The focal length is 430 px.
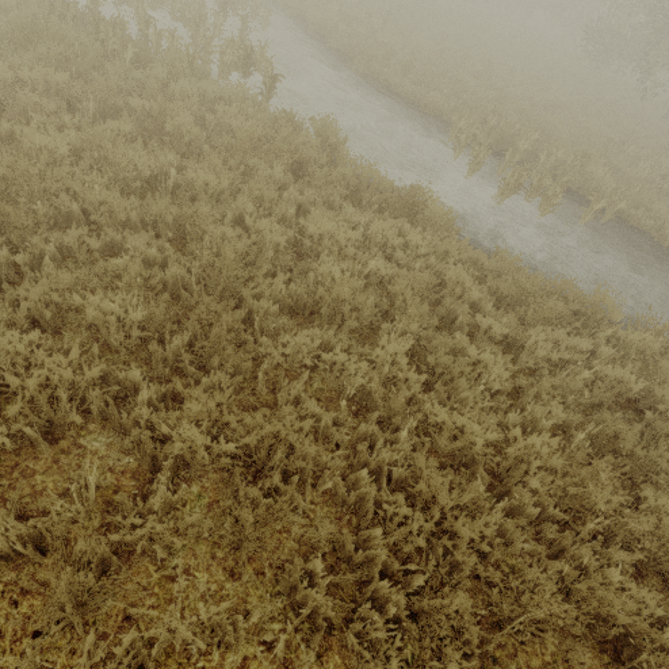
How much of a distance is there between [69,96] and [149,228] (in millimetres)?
3448

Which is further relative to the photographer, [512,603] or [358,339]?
[358,339]

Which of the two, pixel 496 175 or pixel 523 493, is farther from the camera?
pixel 496 175

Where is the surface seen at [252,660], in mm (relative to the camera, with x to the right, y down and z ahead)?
(-534, 2095, 2795)

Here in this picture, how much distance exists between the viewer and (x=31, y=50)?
6757 mm

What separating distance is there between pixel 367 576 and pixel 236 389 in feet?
6.21

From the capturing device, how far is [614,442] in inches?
188

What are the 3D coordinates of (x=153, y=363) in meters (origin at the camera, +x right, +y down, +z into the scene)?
(-1.64, 0.26, 3.84)

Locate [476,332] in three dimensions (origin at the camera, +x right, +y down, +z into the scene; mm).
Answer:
(1814, -30, 5687)

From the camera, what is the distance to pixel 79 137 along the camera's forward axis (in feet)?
17.8

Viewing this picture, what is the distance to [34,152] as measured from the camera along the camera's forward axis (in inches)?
194

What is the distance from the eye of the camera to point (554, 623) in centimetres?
361

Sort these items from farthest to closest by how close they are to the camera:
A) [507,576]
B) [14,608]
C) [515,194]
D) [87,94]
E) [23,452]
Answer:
1. [515,194]
2. [87,94]
3. [507,576]
4. [23,452]
5. [14,608]

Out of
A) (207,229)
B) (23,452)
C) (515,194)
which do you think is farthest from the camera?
(515,194)

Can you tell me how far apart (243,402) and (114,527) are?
1.44 meters

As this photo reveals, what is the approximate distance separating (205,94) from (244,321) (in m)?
5.52

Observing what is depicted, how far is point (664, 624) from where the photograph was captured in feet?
12.4

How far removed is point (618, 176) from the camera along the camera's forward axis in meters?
12.8

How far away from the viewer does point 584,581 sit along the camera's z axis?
135 inches

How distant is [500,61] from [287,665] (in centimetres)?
2488

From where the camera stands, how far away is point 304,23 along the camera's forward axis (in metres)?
16.0

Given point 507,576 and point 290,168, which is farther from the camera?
point 290,168
